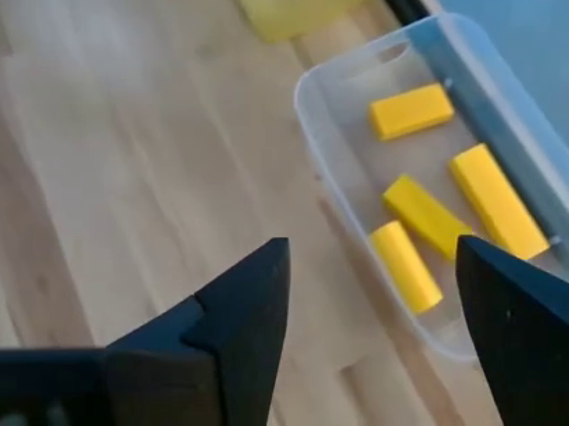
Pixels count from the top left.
Gripper needs to go left or right to reach the yellow bar block at (516, 236)?
Right, that's it.
Tell me whether the jaws would still fall short of the yellow bar block at (516, 236) once pushed 10cm along their axis.
Yes
